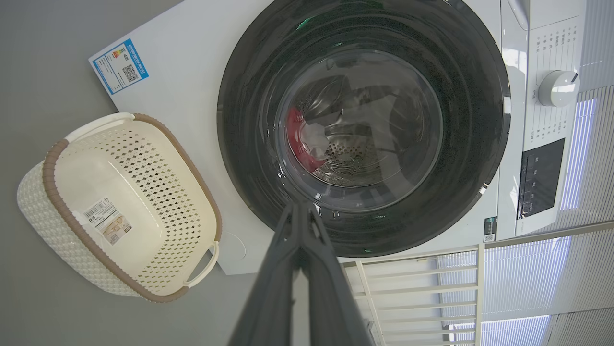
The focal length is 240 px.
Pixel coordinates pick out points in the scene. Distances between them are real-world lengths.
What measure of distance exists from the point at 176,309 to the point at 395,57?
24.95 inches

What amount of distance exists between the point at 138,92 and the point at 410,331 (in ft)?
5.780

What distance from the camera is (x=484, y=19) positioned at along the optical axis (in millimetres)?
286

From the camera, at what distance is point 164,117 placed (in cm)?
43.3

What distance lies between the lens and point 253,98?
1.181ft

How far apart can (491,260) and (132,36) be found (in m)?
1.730

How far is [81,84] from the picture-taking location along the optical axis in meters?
0.407

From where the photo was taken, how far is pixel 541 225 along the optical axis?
0.432 meters

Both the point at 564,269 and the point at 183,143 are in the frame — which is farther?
the point at 564,269

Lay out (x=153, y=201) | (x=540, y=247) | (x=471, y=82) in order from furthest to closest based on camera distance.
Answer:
(x=540, y=247) > (x=153, y=201) > (x=471, y=82)

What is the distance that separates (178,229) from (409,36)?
1.778 feet

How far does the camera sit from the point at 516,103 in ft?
1.082

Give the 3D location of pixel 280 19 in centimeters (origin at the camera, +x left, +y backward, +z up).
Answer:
(3.4, -29.9, 19.1)

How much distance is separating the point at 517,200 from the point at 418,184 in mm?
185

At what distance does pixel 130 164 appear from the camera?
44.6cm

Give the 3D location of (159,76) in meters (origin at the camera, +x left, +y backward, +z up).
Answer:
(0.253, -0.394, 0.156)

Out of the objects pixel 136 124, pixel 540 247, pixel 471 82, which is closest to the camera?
pixel 471 82

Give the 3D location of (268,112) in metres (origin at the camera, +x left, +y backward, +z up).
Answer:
(0.063, -0.383, 0.089)

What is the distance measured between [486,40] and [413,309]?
1.477m

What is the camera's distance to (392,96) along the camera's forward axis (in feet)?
1.234

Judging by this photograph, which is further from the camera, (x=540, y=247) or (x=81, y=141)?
(x=540, y=247)

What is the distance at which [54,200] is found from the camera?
237 mm
